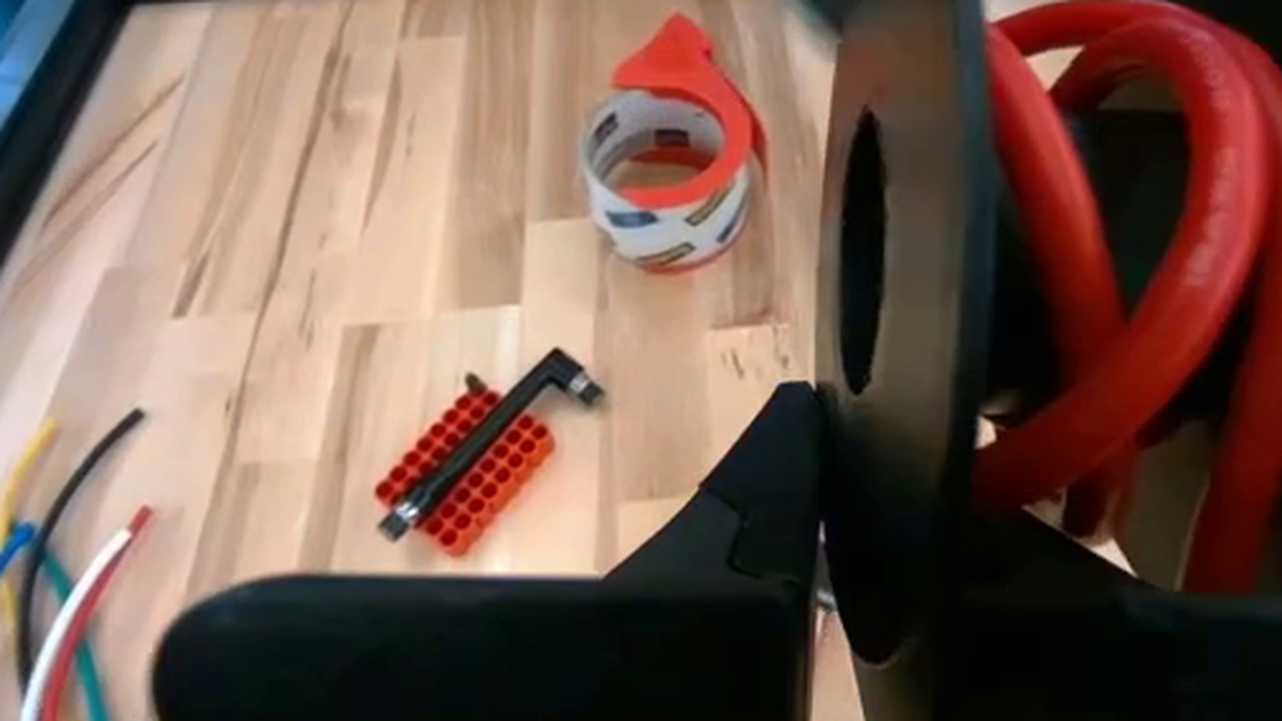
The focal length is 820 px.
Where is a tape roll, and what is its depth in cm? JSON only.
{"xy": [679, 120], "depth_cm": 43.9}
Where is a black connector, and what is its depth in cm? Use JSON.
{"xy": [559, 374], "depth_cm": 37.0}
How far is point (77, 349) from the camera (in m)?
0.395
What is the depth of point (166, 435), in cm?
36.9
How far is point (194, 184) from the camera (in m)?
0.458
